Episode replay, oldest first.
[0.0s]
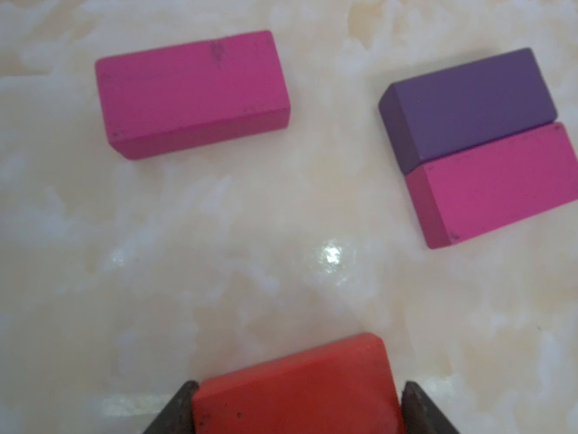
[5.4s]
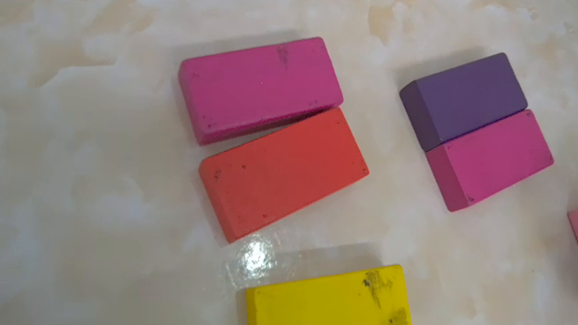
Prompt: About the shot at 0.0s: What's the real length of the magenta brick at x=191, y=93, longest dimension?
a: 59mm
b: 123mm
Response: a

